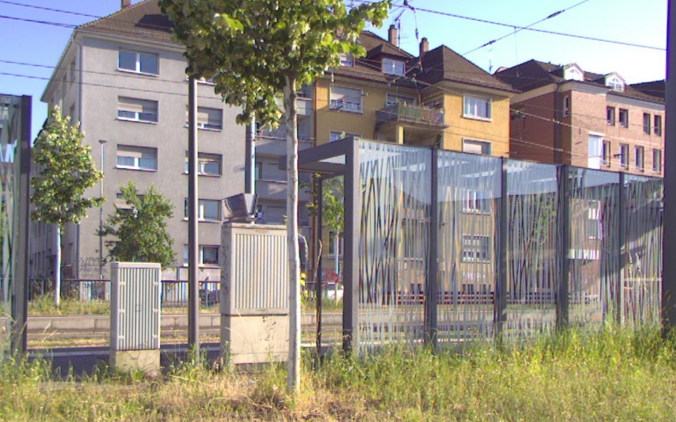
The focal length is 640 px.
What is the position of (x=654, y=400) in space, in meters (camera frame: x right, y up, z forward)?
(2.96, -1.73, 6.37)

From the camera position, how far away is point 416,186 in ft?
27.4

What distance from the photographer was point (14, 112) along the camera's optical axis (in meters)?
5.77

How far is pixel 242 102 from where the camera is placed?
20.2 ft

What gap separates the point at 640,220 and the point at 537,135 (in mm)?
46903

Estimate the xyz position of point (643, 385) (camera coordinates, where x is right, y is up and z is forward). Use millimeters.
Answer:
(3211, -1796, 7182)

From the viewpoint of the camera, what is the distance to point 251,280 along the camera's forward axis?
707 cm

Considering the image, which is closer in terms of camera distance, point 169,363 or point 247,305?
point 169,363

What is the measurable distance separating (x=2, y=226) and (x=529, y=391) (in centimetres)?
536

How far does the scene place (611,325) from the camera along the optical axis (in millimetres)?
9805

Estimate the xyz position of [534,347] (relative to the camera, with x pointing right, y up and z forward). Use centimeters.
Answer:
(233, -159, 798)

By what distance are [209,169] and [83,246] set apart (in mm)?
9192

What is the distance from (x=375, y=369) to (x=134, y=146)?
33212 mm

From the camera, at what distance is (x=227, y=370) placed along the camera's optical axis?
657cm

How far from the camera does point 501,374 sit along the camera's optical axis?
6.87 m

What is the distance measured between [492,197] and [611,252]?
102 inches

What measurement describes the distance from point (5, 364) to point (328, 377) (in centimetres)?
321

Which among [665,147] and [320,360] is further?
[665,147]

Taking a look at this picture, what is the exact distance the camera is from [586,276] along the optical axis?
32.8 feet

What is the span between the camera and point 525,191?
9.34 m

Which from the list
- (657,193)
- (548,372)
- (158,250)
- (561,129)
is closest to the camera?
(548,372)

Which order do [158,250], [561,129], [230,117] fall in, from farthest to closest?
[561,129] → [158,250] → [230,117]

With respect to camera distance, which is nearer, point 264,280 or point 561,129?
point 264,280
